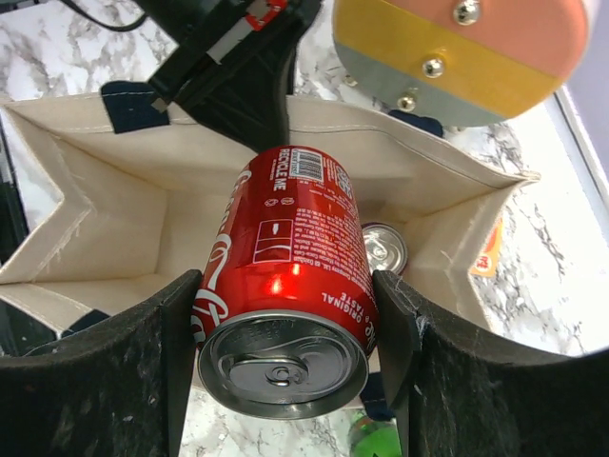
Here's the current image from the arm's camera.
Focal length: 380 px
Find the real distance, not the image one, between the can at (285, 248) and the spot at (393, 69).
The distance from the can at (285, 248) to the spot at (393, 69) is 35.6 cm.
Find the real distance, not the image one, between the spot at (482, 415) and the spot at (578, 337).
The distance from the spot at (482, 415) to the spot at (578, 337) is 53.3 cm.
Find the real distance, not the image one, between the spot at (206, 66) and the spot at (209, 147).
The distance from the spot at (206, 66) to the spot at (209, 147) is 8.1 cm.
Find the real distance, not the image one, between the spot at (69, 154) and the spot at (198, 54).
The distance from the spot at (69, 154) to the spot at (198, 54) is 13.3 cm.
